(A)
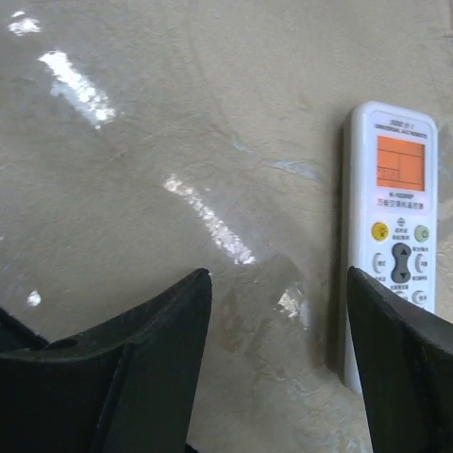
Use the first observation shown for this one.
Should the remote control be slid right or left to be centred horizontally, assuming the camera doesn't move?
left
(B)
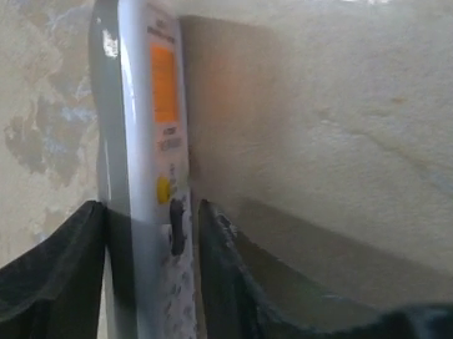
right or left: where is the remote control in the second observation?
left
